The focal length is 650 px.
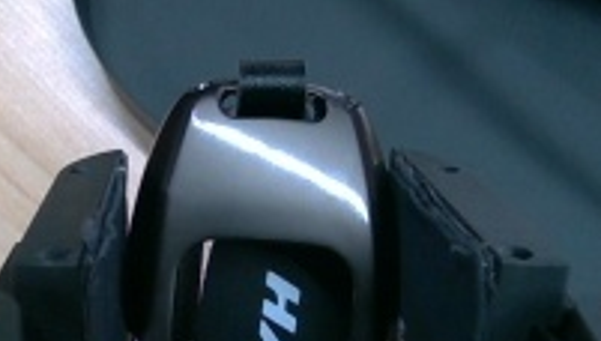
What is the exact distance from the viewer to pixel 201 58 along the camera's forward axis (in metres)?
0.239

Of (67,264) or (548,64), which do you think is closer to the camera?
(67,264)

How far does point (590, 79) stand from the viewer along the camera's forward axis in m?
0.252

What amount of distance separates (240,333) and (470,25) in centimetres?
19.8

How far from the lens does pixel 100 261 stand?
0.074 metres

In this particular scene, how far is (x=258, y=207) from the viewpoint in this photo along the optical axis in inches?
3.32

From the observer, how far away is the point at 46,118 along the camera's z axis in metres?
0.228

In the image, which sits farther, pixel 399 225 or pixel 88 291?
pixel 399 225

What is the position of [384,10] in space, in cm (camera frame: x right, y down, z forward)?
(3.0, -6.0, 25.1)

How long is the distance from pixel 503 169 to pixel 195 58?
11.6cm

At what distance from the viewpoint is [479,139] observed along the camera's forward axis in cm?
24.2

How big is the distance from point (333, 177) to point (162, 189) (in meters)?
0.022

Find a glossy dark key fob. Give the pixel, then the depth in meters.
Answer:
[258, 300], 0.083 meters

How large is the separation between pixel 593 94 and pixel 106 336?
0.221 meters

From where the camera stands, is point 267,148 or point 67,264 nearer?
point 67,264

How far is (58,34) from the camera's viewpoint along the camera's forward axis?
0.236 m

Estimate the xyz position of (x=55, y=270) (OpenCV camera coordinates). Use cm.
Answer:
(-2.6, 1.1, 6.6)

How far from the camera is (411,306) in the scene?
89mm
